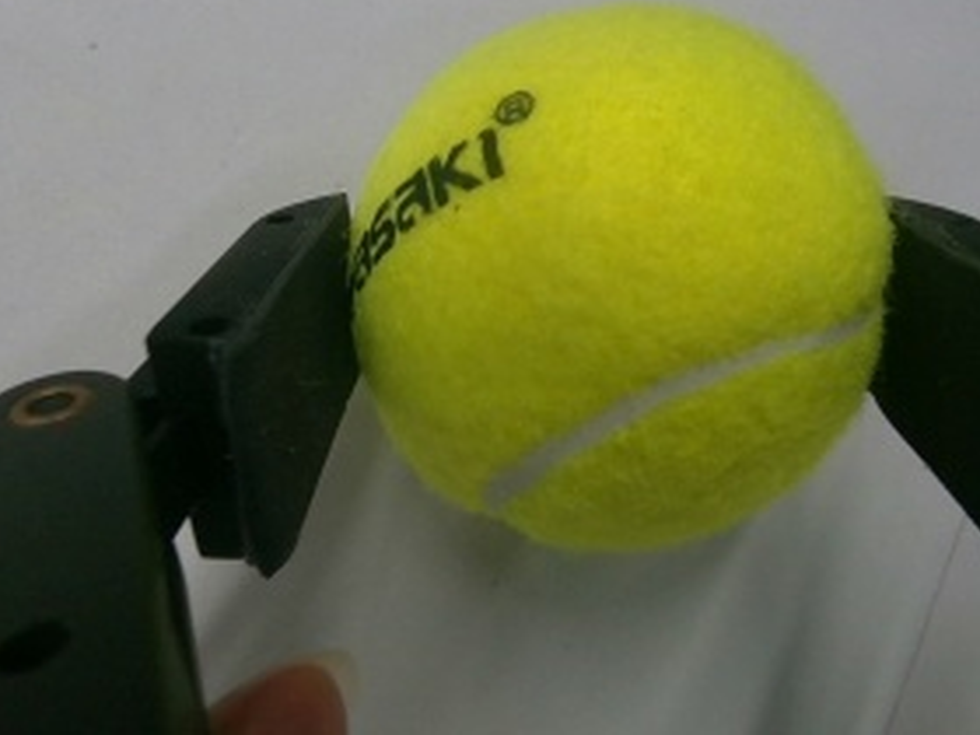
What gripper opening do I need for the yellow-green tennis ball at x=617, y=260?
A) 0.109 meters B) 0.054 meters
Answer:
B
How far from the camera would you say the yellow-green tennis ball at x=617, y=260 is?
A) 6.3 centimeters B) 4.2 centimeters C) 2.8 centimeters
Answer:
A
